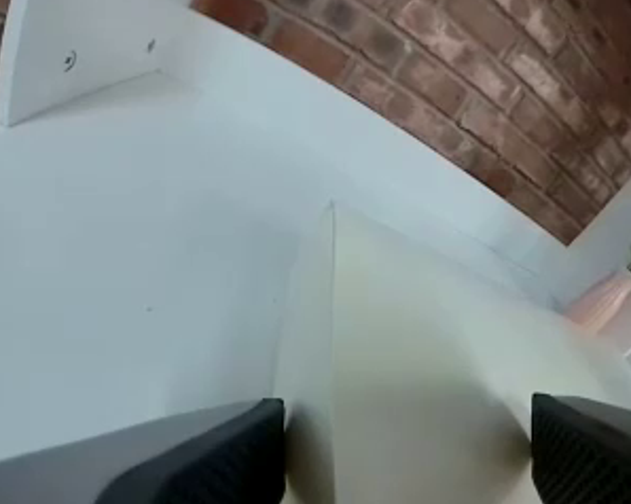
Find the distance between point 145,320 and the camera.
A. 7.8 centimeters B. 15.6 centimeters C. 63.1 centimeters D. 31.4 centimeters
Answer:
B
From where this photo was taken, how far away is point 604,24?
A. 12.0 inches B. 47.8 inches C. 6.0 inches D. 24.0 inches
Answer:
A
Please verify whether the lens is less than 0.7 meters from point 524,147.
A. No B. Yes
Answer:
B
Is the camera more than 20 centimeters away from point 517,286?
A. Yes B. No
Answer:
A
